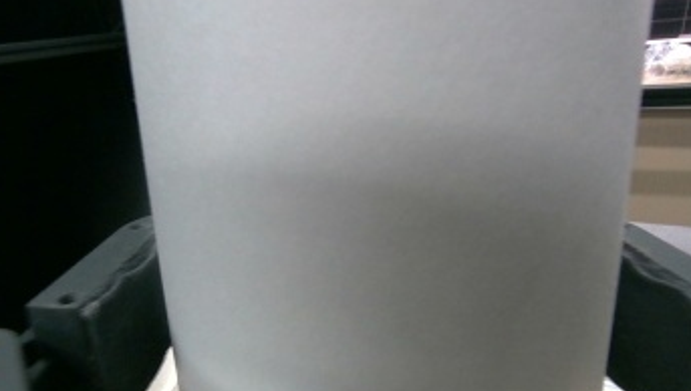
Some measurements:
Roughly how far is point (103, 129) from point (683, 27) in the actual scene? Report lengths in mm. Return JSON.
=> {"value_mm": 1774}
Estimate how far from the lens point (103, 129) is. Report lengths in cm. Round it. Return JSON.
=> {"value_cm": 114}
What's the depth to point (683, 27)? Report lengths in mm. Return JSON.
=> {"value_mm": 1424}
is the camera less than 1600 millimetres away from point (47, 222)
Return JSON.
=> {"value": true}
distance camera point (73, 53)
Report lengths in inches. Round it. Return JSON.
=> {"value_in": 41}
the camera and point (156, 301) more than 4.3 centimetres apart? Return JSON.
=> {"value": true}
